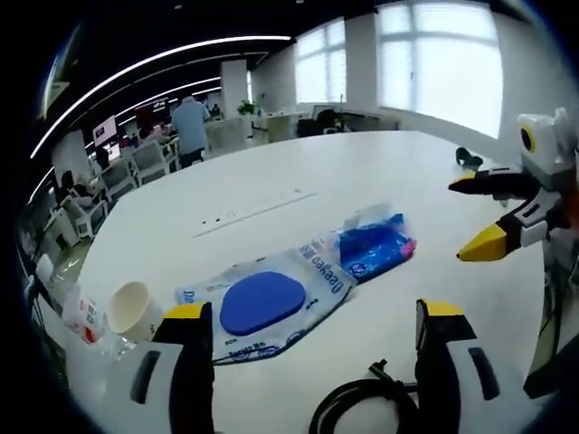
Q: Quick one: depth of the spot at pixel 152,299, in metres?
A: 0.210 metres
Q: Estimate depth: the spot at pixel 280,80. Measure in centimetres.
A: 399.2 centimetres
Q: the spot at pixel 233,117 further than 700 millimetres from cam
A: Yes
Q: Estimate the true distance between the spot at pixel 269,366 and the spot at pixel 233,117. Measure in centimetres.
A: 208.5 centimetres
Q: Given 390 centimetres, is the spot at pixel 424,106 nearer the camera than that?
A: Yes
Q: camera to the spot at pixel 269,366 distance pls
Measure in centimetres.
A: 15.6 centimetres
